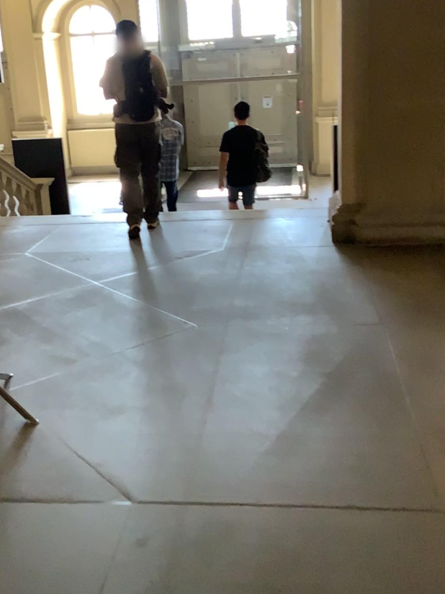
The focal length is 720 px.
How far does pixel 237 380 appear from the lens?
3396mm

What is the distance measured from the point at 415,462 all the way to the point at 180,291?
2263mm

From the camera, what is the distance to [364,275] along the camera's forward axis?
483 centimetres

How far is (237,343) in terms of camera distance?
382cm

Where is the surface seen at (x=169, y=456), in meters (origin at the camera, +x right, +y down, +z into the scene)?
(-0.20, 0.60, 2.81)

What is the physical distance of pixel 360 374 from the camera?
3402 millimetres

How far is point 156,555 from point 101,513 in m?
0.30

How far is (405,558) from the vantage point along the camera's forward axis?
87.6 inches

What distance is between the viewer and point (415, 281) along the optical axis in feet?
15.3

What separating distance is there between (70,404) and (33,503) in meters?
0.72

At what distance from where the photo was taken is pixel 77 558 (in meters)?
2.28

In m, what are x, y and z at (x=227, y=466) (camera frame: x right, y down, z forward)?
(0.02, 0.62, 2.72)

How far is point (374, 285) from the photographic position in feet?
15.2

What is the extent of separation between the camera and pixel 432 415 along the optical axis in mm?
3023

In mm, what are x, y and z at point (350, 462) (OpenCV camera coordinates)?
(467, 601, 2711)
